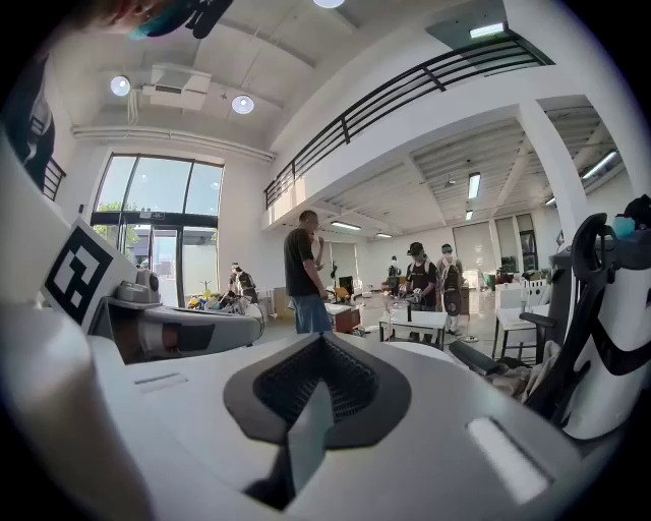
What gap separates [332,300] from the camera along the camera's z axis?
5.34 meters

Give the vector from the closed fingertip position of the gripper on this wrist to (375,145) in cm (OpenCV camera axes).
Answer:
(61.5, -141.8, 143.8)

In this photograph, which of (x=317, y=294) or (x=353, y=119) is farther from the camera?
(x=353, y=119)

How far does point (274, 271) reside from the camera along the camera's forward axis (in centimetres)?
432.1

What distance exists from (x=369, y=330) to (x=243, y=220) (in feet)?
13.78

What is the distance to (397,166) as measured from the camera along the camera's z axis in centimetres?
204.6

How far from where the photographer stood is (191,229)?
3.11m

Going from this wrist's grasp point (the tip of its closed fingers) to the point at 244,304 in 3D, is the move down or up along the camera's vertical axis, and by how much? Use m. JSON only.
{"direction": "down", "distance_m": 0.396}

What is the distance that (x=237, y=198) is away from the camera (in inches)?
148.38

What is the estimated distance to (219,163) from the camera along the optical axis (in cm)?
354.8

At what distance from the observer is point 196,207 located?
319.1 cm

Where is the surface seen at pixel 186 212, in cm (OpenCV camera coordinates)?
(-351.1, -118.3, 302.2)

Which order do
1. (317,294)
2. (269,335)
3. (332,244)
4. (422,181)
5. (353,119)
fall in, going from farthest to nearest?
(332,244) > (269,335) > (422,181) > (353,119) > (317,294)

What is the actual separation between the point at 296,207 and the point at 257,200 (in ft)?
6.88

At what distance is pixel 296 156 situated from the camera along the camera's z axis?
9.710 ft

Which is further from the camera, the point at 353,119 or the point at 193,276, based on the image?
the point at 193,276

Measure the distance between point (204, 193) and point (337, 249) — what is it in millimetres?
4699

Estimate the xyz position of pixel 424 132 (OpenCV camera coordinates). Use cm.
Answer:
(100.2, -126.8, 112.0)

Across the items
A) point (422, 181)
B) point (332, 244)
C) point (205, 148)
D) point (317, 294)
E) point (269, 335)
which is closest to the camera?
point (317, 294)

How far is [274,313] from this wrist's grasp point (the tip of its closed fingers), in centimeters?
437.3

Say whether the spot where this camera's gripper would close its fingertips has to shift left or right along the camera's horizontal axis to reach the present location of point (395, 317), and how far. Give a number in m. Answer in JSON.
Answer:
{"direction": "right", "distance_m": 0.813}

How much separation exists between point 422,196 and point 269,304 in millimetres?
4720

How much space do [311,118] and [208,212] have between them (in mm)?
3481

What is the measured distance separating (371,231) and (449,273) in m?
3.42

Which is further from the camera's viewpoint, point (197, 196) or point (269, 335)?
point (197, 196)

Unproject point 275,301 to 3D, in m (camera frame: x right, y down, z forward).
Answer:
(-1.409, 1.214, 4.131)

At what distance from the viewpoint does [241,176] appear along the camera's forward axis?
384.7cm
